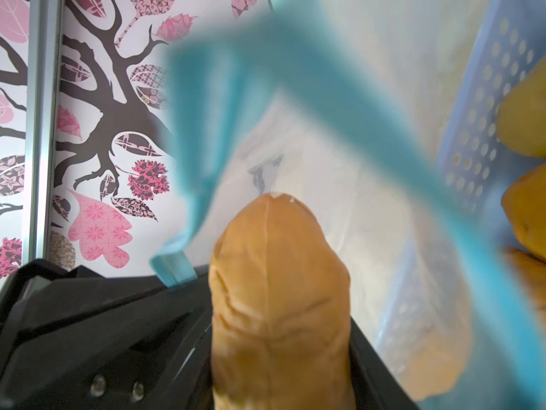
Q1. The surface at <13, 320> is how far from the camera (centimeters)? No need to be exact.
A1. 10 centimeters

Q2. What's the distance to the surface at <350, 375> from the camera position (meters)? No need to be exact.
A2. 0.07 meters

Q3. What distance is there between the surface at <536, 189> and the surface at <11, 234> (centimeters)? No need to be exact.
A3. 73 centimeters

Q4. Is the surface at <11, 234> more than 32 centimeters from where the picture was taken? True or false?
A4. True

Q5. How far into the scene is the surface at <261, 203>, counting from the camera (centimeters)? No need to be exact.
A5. 9 centimeters

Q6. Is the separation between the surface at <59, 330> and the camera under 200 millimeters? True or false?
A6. True

